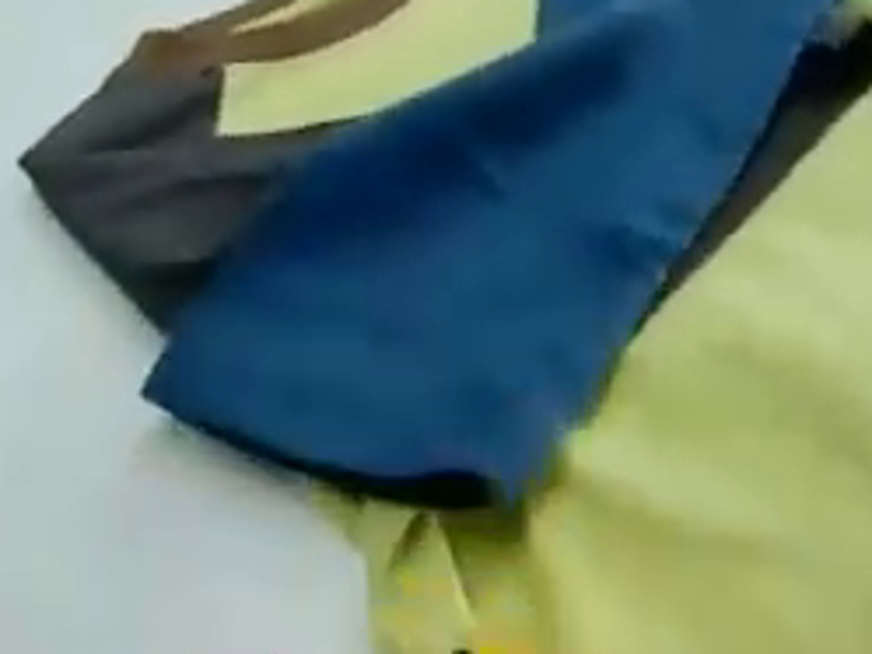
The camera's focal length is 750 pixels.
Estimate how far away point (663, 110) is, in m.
0.22
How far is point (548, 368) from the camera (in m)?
0.16
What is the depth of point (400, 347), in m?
0.17
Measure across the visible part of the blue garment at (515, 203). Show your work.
Physical size ≈ 8.8 cm
Edge pixels: (367, 116), (660, 289)
Size in pixels = sqrt((660 - 367)^2 + (289 - 116)^2) = 340 px
